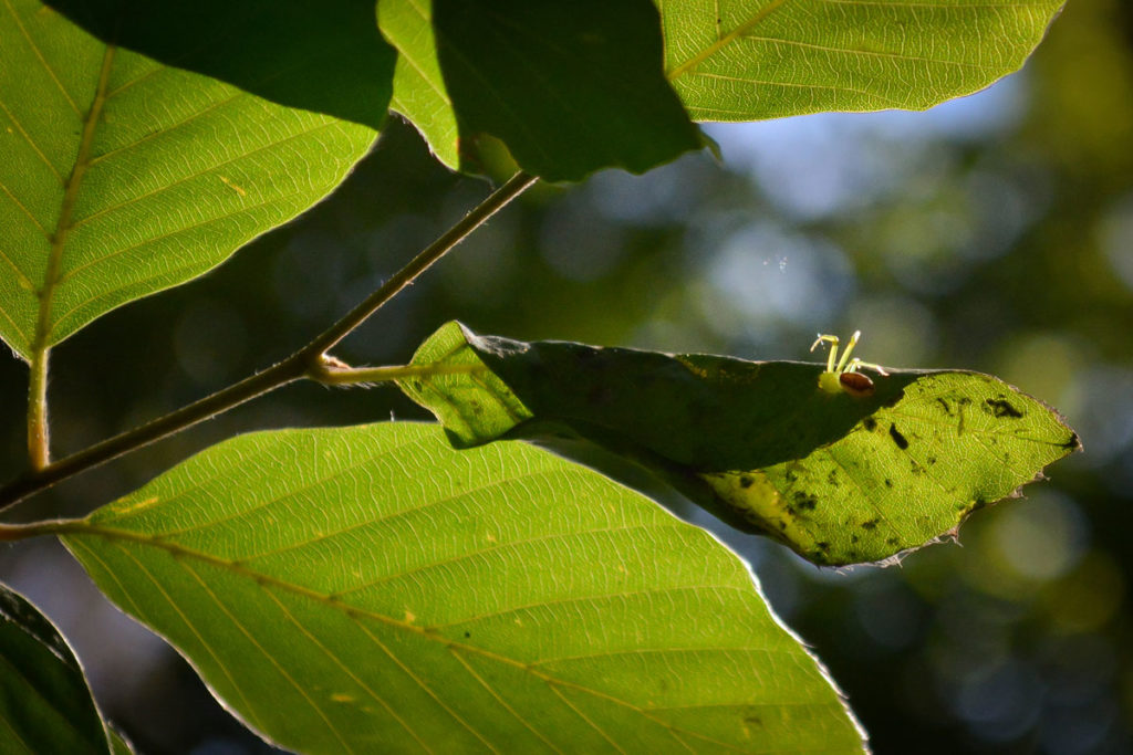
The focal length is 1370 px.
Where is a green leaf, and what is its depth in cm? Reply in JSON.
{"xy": [758, 436], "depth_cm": 13.4}
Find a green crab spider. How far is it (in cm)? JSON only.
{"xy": [845, 368], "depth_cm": 14.0}
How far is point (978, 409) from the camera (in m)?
0.14
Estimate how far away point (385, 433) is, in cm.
16.5
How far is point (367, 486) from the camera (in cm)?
16.7
